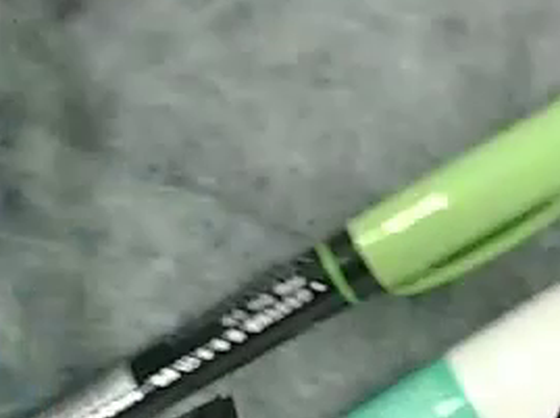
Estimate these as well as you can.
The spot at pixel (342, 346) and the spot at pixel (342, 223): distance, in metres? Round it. 0.02 metres.
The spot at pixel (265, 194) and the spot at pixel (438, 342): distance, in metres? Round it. 0.04 metres.
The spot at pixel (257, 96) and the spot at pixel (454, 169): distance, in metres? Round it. 0.03 metres.
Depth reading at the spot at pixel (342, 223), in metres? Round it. 0.15 metres.
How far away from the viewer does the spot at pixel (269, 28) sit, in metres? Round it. 0.14 metres.
